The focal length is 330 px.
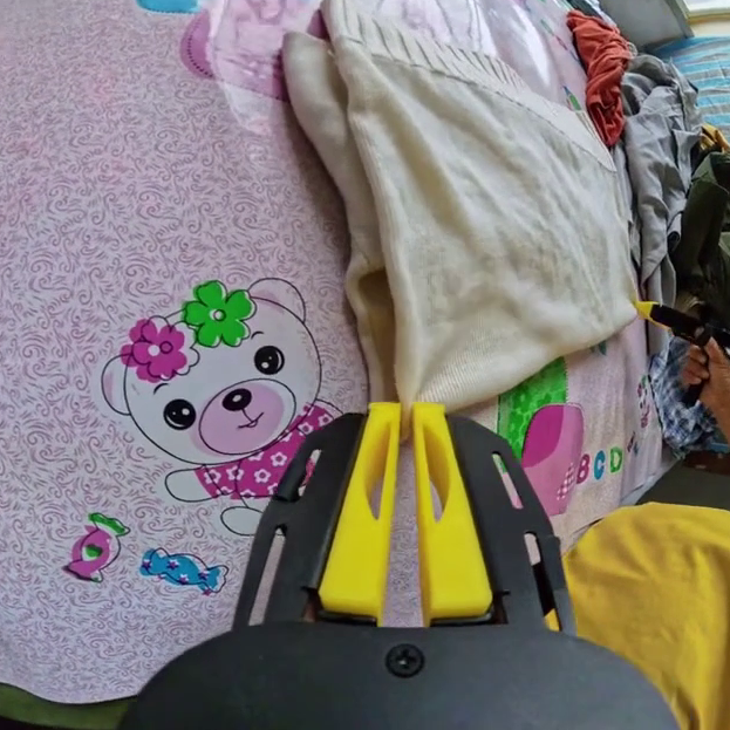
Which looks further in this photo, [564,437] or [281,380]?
[564,437]

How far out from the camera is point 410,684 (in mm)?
36

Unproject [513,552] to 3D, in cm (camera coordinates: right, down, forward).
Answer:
(3.4, 4.2, 6.2)

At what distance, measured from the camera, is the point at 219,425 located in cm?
15.5

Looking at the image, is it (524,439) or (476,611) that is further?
(524,439)

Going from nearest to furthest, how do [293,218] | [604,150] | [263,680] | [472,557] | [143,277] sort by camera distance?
[263,680], [472,557], [143,277], [293,218], [604,150]

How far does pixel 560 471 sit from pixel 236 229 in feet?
1.184

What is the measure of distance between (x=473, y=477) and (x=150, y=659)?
0.697 feet

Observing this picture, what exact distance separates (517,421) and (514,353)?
67 mm

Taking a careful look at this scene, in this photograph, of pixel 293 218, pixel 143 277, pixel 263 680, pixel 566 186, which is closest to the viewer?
pixel 263 680

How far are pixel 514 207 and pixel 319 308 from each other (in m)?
0.154

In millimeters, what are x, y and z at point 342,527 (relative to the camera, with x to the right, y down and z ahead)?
(-6, 39, 73)

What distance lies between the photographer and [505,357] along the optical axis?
8.96 inches

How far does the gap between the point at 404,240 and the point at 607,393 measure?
0.388 metres

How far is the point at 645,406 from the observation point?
50.9cm

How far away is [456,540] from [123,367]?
0.155 meters

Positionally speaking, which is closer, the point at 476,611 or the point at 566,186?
the point at 476,611

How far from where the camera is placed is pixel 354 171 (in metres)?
0.163

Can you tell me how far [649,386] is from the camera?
53.1 cm

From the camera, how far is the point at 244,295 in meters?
0.161

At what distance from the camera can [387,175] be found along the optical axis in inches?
6.27

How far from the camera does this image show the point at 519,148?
205 mm

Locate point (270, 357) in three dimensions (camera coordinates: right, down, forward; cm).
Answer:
(-4.9, -0.4, 16.8)
